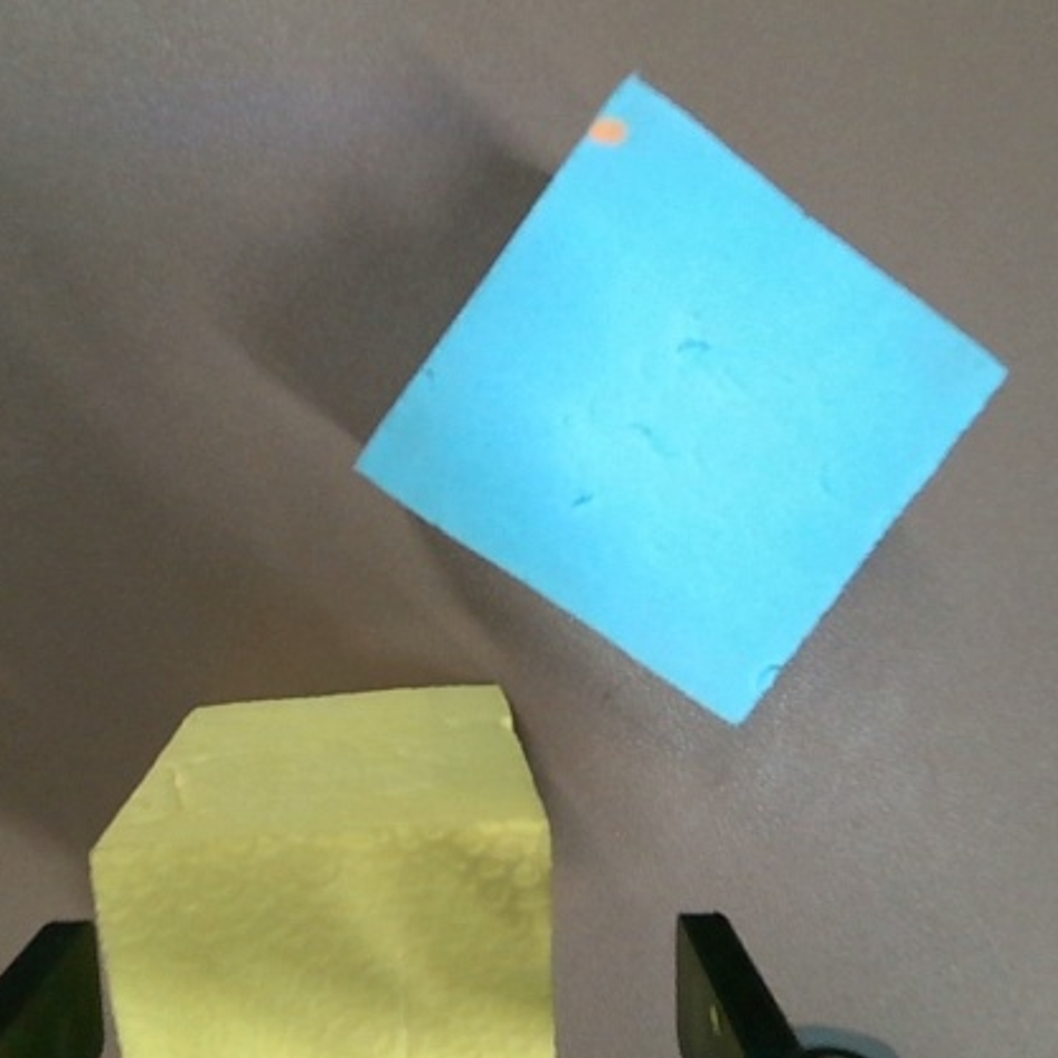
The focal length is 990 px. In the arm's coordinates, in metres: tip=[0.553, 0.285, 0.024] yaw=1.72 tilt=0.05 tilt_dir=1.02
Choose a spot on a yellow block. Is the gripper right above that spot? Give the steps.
Yellow block: pixel (323, 874)
Where the gripper would land: (390, 929)
Gap right in the picture ≈ -0.007 m
Gap up in the picture ≈ 0.026 m
Picture right, in the arm's axes = (cos(yaw), sin(yaw)) = (cos(1.72), sin(1.72)) = (-0.149, 0.989)
Picture up, in the arm's axes = (-sin(yaw), cos(yaw)) = (-0.989, -0.149)
Move = gap right × picture right + gap up × picture up = -0.007 × (-0.149, 0.989) + 0.026 × (-0.989, -0.149) = (-0.025, -0.011) m
Goal = tip + move = (0.553, 0.285) + (-0.025, -0.011) = (0.528, 0.274) m
Length of the move = √((-0.025)² + (-0.011)²) = 0.027 m
Lined up (within 0.02 m)? 0.027 ≥ 0.02, so no
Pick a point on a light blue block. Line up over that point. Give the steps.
Light blue block: pixel (683, 404)
Where the gripper would land: (390, 929)
Gap right in the picture ≈ 0.039 m
Gap up in the picture ≈ 0.085 m
Picture right, in the arm's axes = (cos(yaw), sin(yaw)) = (cos(1.72), sin(1.72)) = (-0.149, 0.989)
Picture up, in the arm's axes = (-sin(yaw), cos(yaw)) = (-0.989, -0.149)
Move = gap right × picture right + gap up × picture up = 0.039 × (-0.149, 0.989) + 0.085 × (-0.989, -0.149) = (-0.090, 0.026) m
Goal = tip + move = (0.553, 0.285) + (-0.090, 0.026) = (0.463, 0.311) m
Length of the move = √((-0.090)² + 0.026²) = 0.094 m
Already lined up (within 0.02 m)? 0.094 ≥ 0.02, so no
